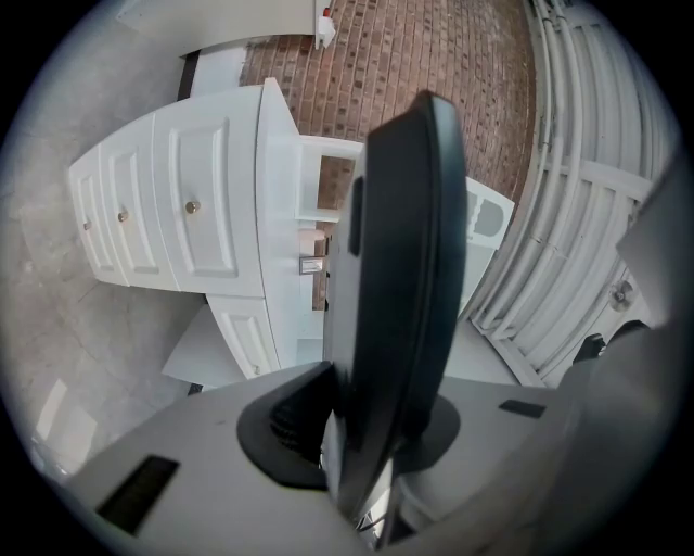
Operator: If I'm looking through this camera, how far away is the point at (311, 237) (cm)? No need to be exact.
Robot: About 70 cm
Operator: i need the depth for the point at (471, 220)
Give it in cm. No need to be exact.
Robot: About 64 cm
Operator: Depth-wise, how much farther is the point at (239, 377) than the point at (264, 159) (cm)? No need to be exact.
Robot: About 42 cm
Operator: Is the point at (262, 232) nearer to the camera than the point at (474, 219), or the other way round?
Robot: The point at (262, 232)
